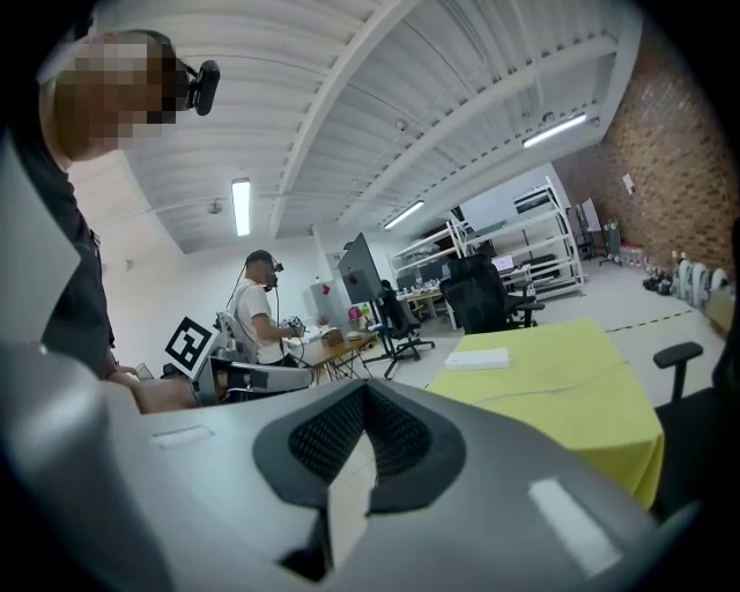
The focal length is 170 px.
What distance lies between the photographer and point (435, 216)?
4.121 m

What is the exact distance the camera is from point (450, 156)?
2.384 meters

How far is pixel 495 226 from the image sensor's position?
3675 millimetres

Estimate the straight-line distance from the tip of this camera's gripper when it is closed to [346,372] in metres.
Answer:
2.690

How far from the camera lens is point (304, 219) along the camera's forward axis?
319.3 cm

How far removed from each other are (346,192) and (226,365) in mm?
3233

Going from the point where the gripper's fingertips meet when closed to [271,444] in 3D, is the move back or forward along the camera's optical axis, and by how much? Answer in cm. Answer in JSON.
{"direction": "back", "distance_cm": 5.6}

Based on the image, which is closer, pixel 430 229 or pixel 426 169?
pixel 426 169

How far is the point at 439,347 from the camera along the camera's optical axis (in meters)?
2.366

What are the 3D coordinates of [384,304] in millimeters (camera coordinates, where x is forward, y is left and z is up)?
(2343, -215, -151)

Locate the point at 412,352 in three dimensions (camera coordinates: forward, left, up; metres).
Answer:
(2.504, -0.656, -0.882)

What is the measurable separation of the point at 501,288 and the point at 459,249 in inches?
76.37

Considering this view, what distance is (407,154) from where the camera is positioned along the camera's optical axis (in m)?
2.052

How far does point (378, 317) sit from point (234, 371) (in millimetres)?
2289

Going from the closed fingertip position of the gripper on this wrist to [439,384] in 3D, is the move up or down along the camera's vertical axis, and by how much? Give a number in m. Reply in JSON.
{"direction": "down", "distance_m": 0.250}

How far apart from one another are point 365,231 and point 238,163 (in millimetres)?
3349

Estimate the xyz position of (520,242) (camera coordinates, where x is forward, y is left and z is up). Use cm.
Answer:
(332.0, -367.0, 123.9)

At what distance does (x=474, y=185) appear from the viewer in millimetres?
2987

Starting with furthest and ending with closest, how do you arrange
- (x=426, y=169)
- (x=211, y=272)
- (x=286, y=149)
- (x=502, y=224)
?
(x=502, y=224), (x=426, y=169), (x=211, y=272), (x=286, y=149)

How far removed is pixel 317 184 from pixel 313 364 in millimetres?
2490

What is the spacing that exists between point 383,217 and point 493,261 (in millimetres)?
2934

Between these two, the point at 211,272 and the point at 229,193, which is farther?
the point at 211,272

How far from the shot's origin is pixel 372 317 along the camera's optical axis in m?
3.209

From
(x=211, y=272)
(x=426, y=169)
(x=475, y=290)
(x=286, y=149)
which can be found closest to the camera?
(x=475, y=290)

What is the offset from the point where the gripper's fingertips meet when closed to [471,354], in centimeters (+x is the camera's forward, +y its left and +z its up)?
(46.3, -38.5, -17.1)

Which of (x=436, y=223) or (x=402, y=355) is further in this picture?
(x=436, y=223)

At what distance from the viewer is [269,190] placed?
2.043 meters
